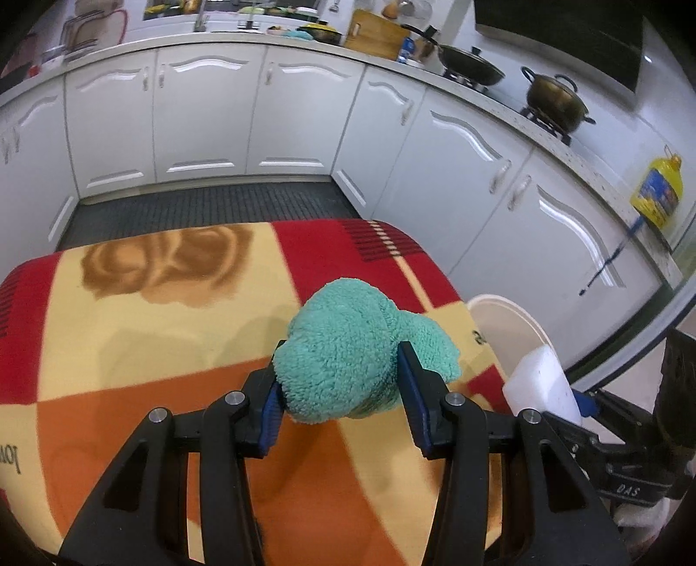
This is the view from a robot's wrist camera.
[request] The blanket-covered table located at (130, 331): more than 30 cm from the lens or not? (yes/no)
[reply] No.
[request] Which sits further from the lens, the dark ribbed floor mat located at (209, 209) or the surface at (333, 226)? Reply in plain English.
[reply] Between the dark ribbed floor mat located at (209, 209) and the surface at (333, 226), the one that lies farther from the camera is the dark ribbed floor mat located at (209, 209).
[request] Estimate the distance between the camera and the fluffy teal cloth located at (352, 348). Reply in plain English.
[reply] The depth of the fluffy teal cloth located at (352, 348) is 8.9 cm.
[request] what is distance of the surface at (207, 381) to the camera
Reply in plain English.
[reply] The camera sees the surface at (207, 381) at a depth of 16.1 cm.
